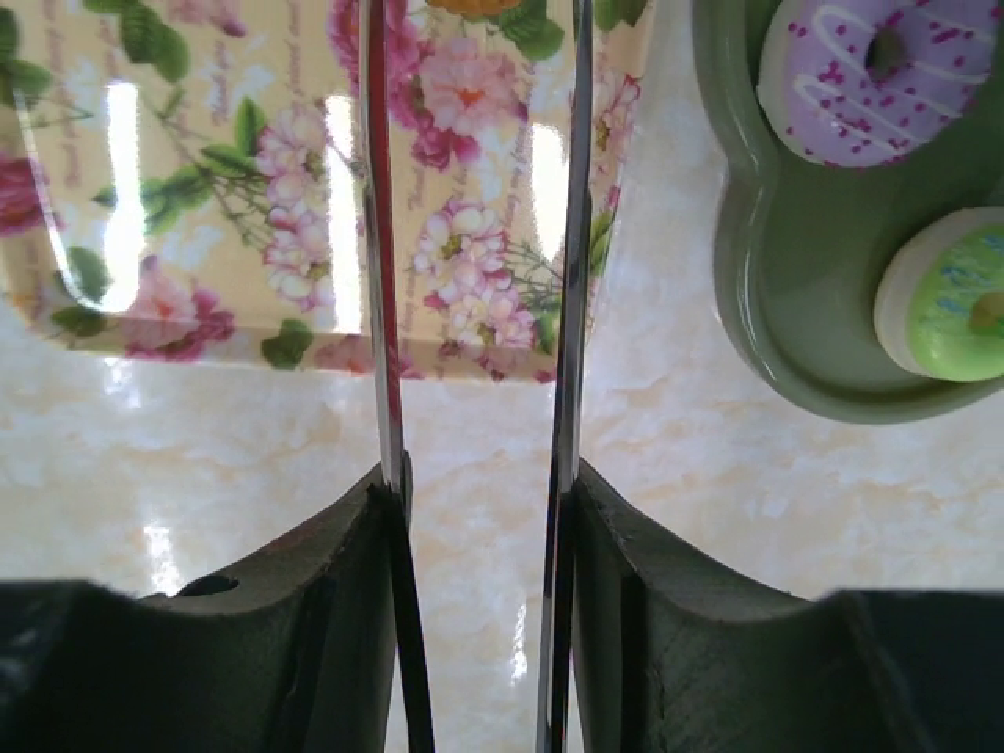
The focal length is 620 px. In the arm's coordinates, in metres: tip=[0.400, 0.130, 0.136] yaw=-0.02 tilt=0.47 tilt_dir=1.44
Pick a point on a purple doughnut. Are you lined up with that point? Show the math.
Purple doughnut: pixel (841, 113)
Going straight down, the gripper lands at: (474, 325)
Offset right in the image ≈ 0.113 m
Offset up in the image ≈ 0.081 m
Image right, in the arm's axes = (cos(yaw), sin(yaw)) = (cos(-0.02), sin(-0.02)) = (1.000, -0.020)
Image up, in the arm's axes = (-sin(yaw), cos(yaw)) = (0.020, 1.000)
Move = offset right * image right + offset up * image up = 0.113 * (1.000, -0.020) + 0.081 * (0.020, 1.000) = (0.115, 0.079) m
Target = tip + move = (0.400, 0.130) + (0.115, 0.079) = (0.515, 0.209) m
Distance to move = sqrt(0.115^2 + 0.079^2) = 0.140 m
Lined up (within 0.02 m)? 0.140 >= 0.02, so no
